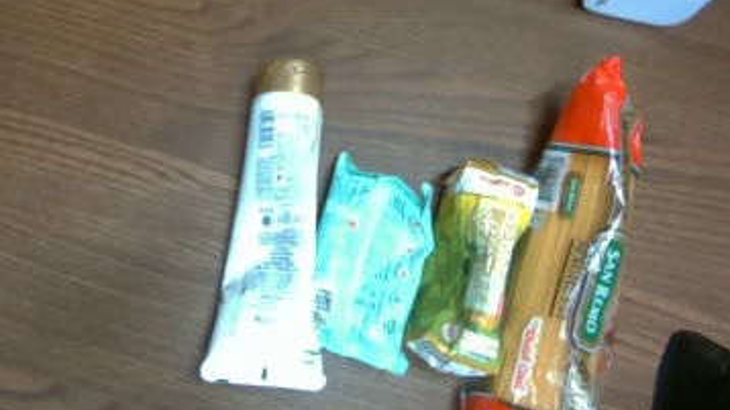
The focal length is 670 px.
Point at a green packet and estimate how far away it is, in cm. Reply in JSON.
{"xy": [486, 211], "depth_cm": 42.8}
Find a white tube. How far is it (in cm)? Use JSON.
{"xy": [264, 353], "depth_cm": 40.8}
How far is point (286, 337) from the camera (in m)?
0.406
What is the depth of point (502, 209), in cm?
42.8
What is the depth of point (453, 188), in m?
0.449
